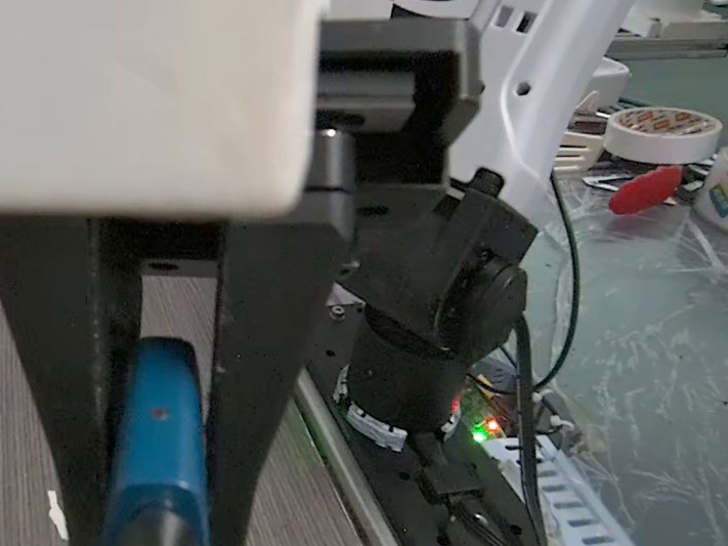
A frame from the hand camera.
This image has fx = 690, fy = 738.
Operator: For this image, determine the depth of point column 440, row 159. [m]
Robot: The depth is 0.138 m.
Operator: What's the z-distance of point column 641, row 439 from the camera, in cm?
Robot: Roughly 47.6 cm.
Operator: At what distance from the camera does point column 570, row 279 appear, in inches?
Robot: 24.4 in.
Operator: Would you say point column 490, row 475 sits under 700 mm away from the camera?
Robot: yes
